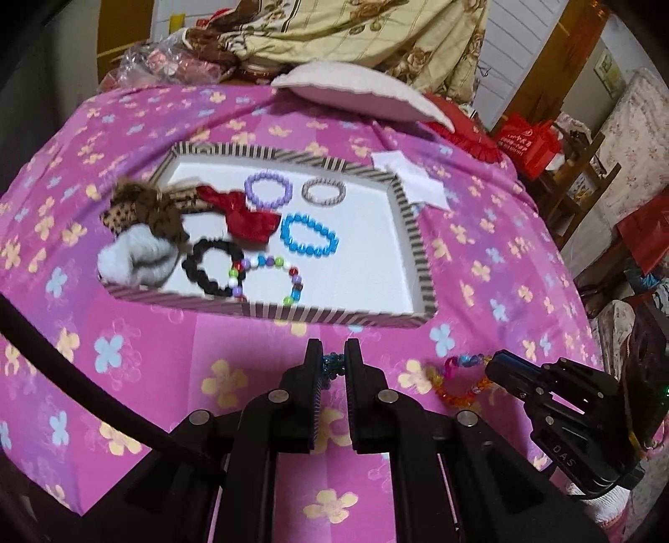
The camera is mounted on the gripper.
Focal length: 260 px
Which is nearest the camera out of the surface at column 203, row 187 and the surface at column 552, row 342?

the surface at column 203, row 187

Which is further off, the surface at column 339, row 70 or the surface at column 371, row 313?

the surface at column 339, row 70

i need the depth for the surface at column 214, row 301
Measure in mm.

190 mm

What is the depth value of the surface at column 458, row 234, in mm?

388 mm

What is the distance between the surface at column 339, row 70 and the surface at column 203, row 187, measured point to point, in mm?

419 mm

